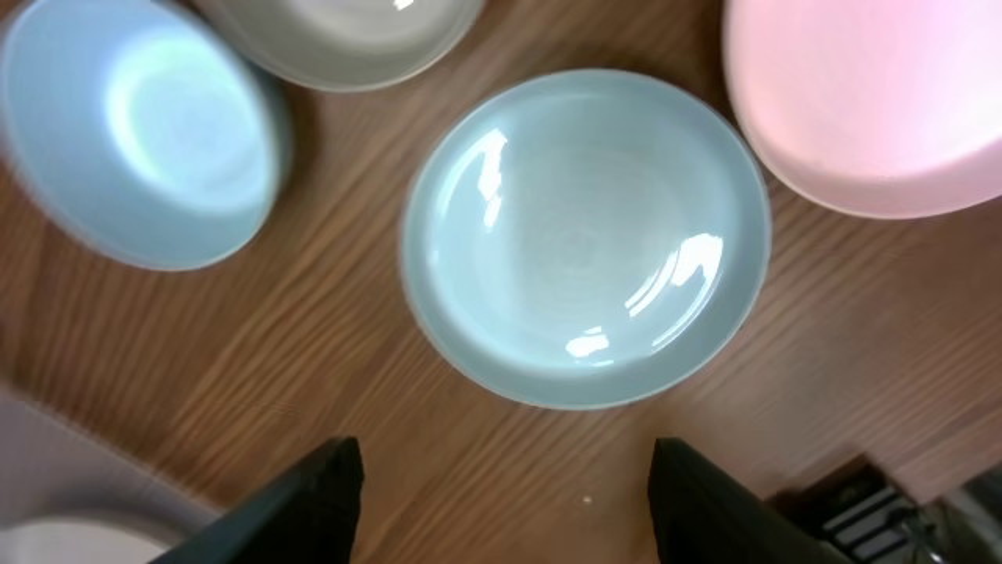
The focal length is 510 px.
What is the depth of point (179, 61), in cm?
24.6
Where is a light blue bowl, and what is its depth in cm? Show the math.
Pixel: (586, 245)
Opposite edges: (403, 239), (769, 239)
Span in pixels = 769 - 403 = 366 px
Physical span ≈ 19.4 cm
Distance from the camera = focal length * physical span / span in pixels = 510 * 19.4 / 366 = 27.0 cm
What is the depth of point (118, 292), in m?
0.304
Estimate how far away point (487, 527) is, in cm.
37.6
